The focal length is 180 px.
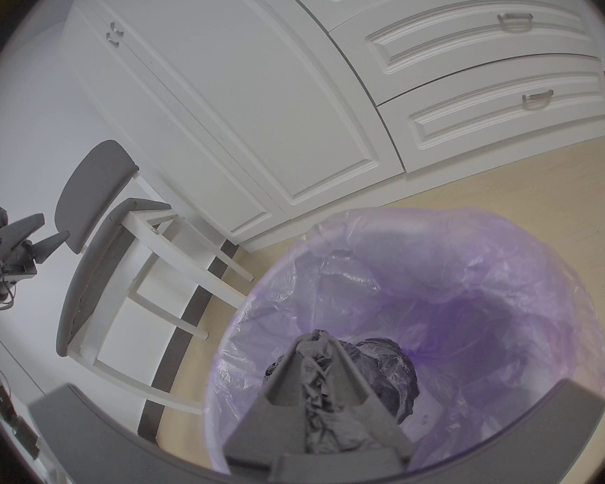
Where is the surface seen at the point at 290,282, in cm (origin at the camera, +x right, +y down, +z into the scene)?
(-1.1, 3.7, 16.5)

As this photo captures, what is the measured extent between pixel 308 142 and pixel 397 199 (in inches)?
11.76

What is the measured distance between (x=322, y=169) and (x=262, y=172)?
7.16 inches

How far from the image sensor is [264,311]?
0.579 feet

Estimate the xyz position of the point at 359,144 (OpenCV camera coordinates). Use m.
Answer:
(0.135, -0.234, 0.387)

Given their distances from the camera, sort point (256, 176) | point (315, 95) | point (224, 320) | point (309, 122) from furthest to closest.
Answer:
point (224, 320) → point (256, 176) → point (309, 122) → point (315, 95)

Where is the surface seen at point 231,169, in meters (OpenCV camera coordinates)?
(-0.230, -0.233, 0.540)

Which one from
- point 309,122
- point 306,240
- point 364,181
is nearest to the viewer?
point 306,240

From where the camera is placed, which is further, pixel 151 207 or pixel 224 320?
pixel 224 320

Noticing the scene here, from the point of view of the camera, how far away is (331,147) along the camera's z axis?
0.413 meters

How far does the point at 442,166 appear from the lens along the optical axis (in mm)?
359

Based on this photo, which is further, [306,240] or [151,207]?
[151,207]

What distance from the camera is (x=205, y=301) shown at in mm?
870

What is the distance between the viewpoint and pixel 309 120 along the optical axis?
14.73 inches

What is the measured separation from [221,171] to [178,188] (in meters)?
0.280

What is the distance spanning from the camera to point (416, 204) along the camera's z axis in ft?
1.398

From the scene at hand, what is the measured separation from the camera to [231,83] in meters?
0.335

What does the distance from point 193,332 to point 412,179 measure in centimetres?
95.2

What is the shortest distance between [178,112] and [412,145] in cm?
65.6

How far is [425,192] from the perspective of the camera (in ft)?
1.400

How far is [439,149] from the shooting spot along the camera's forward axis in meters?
0.324

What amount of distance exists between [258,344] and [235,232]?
700 millimetres

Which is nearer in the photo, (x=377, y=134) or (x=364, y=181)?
(x=377, y=134)
